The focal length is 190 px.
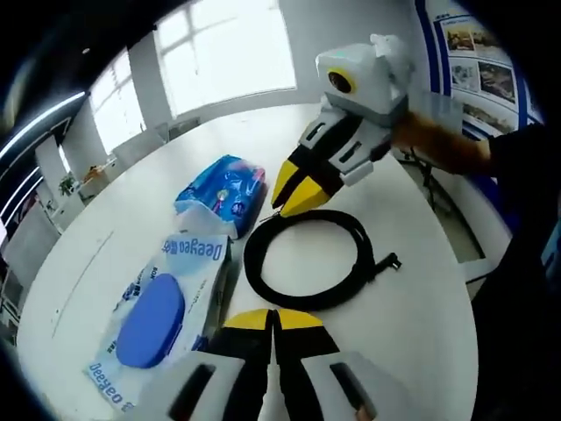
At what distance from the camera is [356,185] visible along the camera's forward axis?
258 mm

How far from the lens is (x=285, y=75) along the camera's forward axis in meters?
1.562

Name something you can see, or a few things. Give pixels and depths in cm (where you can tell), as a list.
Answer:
- coiled black cable (308, 260)
- round white counter (175, 167): 48.9 cm
- blue tissue pack (223, 192): 22.8 cm

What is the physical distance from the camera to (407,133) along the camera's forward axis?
152mm

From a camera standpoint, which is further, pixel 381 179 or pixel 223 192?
pixel 381 179

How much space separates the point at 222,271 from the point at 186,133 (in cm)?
129.6

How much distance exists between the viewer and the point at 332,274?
0.515ft

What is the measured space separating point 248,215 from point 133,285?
16.9 cm

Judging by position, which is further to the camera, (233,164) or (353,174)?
(233,164)

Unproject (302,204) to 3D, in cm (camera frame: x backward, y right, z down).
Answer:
(-16.4, 2.2, -1.6)

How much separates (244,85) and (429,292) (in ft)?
7.728

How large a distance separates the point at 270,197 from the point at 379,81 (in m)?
0.205

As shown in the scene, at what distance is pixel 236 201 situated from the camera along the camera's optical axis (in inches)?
8.53

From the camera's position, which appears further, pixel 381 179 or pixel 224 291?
pixel 381 179

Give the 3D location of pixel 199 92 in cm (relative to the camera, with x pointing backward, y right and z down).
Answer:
(-180.8, -101.3, -168.7)

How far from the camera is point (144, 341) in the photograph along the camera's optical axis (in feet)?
0.341

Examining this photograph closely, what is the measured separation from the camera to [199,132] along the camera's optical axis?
94.1cm

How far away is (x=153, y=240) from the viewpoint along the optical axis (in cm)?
23.2
